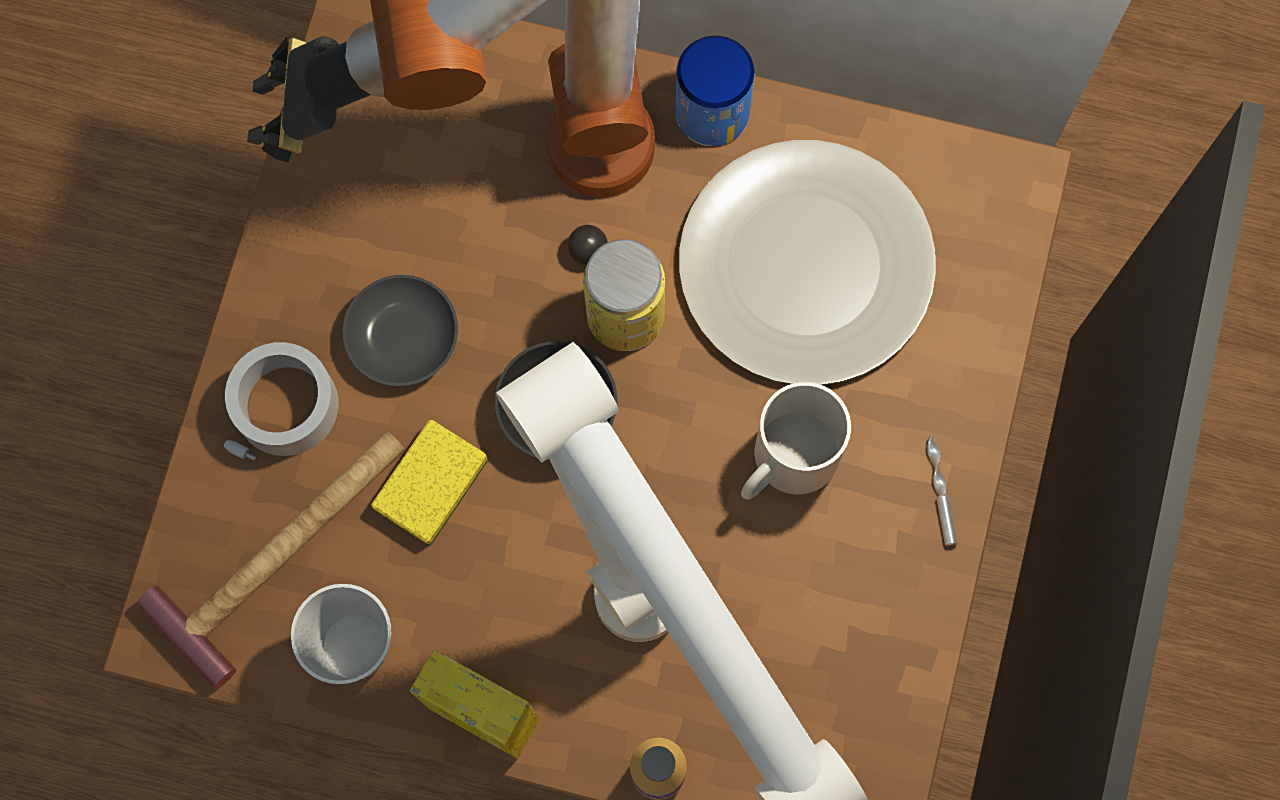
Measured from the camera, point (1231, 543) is 2.61 meters away.
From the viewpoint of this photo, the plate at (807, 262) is 2.04 meters away.
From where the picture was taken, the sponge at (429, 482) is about 1.97 meters away.
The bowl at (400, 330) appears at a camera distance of 2.03 meters.
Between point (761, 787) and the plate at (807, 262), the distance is 0.58 meters.
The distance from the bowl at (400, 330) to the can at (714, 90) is 0.38 meters.
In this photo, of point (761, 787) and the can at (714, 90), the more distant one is the can at (714, 90).
